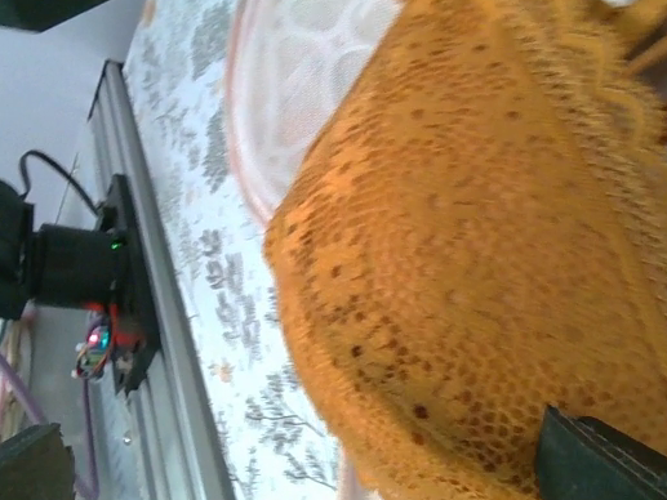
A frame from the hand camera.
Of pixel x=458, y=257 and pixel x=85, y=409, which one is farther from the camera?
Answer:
pixel x=85, y=409
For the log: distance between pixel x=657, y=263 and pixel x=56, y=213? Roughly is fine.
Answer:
75 centimetres
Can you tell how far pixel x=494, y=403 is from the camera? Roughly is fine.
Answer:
10 centimetres
